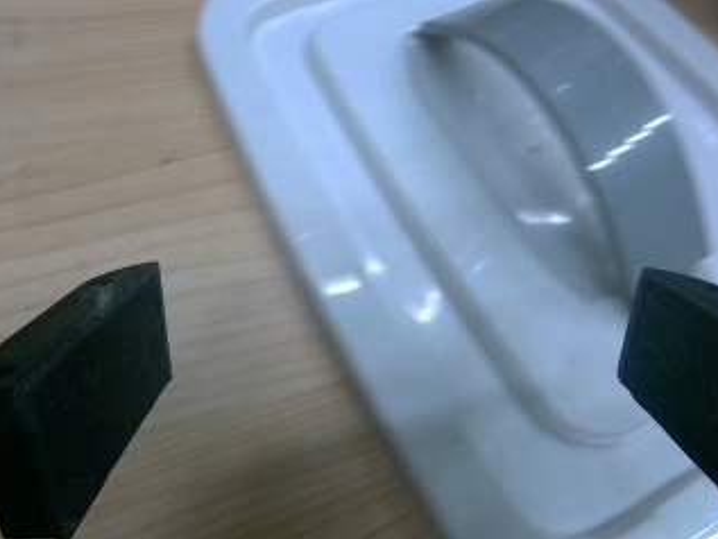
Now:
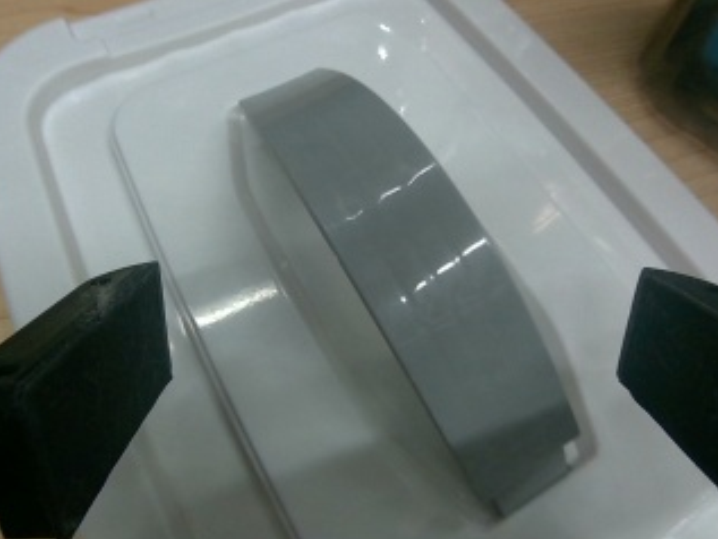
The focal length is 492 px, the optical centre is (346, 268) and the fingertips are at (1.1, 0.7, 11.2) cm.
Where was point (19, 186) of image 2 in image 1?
[250, 81]
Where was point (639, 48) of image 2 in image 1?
out of view
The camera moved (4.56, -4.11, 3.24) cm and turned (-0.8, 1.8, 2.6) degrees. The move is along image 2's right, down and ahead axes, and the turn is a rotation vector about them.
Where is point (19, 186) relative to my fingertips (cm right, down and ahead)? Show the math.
Match in image 1: (250, 81)
Lens distortion: small
With the camera's turn undone = (250, 81) rotated by (0.8, -1.8, -2.6) degrees = (225, 77)
Shift in x = 225 - 19 = 206 px
Pixels from centre = 225 - 346 = -121 px
Depth = (focal length * move right - pixels from centre * move ahead) / shift = (492 * 4.56 - (-121) * 3.24) / 206 = (2243.52 - (-392.04)) / 206 = 2635.56 / 206 = 12.8 cm
Right of the camera = (x - centre x) * depth / focal length = (19 - 346) * 12.8 / 492 = -8.5 cm
Down from the camera = (y - centre y) * depth / focal length = (186 - 268) * 12.8 / 492 = -2.1 cm
From the fingertips = (right, down, depth) - fingertips = (-8.5, -2.1, 12.8) - (1.1, 0.7, 11.2) = (-9.6, -2.8, 1.6) cm
Between the fingers? no
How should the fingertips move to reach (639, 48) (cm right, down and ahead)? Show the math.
Match in image 1: out of view, so can't triangulate
Depth: about 17.4 cm
Right of the camera: about 10.5 cm
Down from the camera: about -7.9 cm
From the fingertips = (right, down, depth) - fingertips = (10.5, -7.9, 17.4) - (1.1, 0.7, 11.2) = (9.4, -8.6, 6.2) cm
Between the fingers? no
